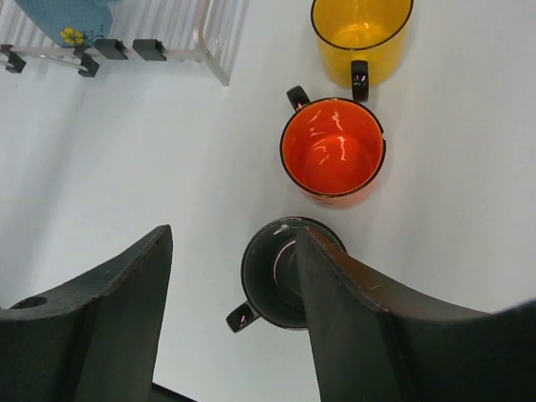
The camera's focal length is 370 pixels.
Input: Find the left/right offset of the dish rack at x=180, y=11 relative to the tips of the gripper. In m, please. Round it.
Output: 0.07 left
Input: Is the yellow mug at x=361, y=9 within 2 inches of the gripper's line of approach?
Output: no
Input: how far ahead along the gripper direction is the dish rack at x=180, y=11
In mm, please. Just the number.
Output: 424
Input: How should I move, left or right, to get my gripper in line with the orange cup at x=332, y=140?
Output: right
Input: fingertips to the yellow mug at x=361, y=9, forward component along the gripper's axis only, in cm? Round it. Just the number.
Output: 30
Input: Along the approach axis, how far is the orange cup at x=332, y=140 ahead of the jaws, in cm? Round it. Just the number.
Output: 20
